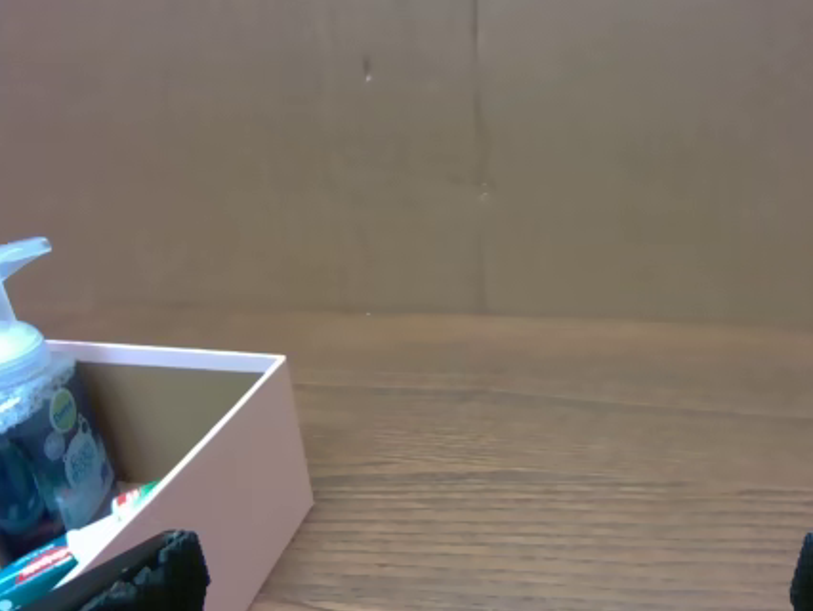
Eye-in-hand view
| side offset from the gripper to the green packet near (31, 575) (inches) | 8.6 left |
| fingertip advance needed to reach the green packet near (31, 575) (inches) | 5.7 |
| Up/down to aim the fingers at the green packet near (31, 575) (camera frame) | down |
